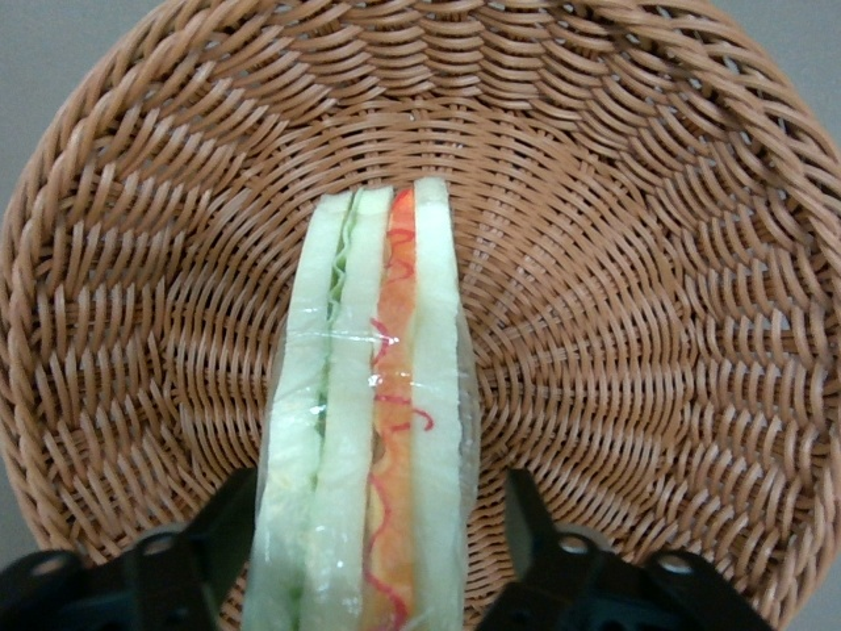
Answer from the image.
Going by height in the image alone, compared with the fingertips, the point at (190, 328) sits higher.
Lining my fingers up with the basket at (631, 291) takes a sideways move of 9.3 centimeters to the right.
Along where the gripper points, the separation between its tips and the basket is 4.3 centimeters.
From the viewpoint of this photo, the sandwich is 12.5 centimeters away.
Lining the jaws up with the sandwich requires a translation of 0.1 centimeters to the left and 3.1 centimeters up.
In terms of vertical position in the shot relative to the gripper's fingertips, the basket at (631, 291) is further up.
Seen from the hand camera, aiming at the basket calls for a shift up.
